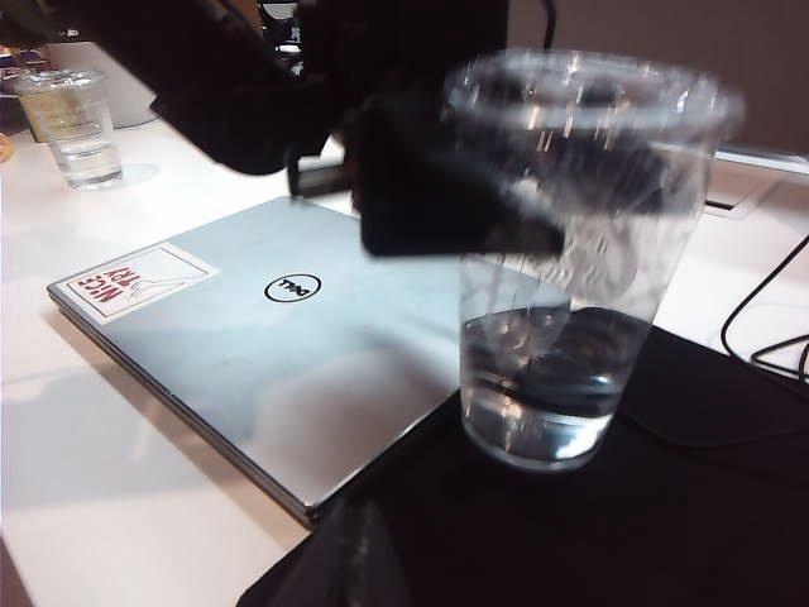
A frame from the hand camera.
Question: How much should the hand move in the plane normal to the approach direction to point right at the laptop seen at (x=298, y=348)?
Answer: Left 64 mm and down 123 mm.

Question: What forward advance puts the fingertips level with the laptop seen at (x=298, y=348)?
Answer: 217 mm.

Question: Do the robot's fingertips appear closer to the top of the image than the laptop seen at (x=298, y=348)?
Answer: No.

